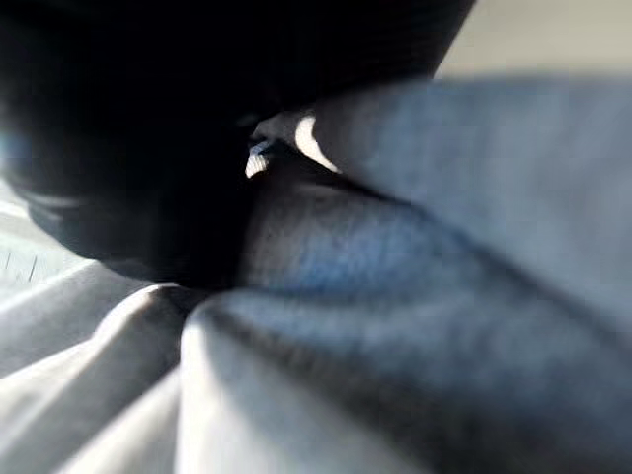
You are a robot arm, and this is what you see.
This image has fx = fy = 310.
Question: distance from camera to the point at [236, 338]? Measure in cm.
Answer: About 7.5 centimetres.

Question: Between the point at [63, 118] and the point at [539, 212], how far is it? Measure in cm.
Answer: About 9.2 centimetres.

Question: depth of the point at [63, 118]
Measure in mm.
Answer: About 62 millimetres.

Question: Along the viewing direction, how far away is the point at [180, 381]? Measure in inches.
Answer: About 2.8 inches.

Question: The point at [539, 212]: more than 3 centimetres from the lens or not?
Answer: Yes.

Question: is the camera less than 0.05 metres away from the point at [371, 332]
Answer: No.

